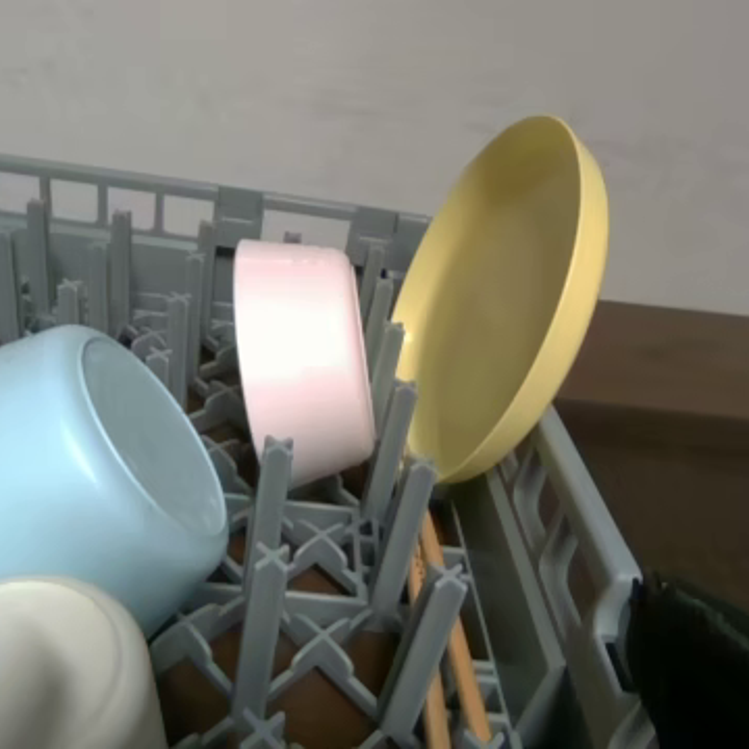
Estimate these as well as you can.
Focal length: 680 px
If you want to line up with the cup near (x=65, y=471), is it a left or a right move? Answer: Left.
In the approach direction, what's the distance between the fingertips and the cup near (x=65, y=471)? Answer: 3.4 in.
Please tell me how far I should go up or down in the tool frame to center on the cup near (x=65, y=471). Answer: Down 1.3 in.
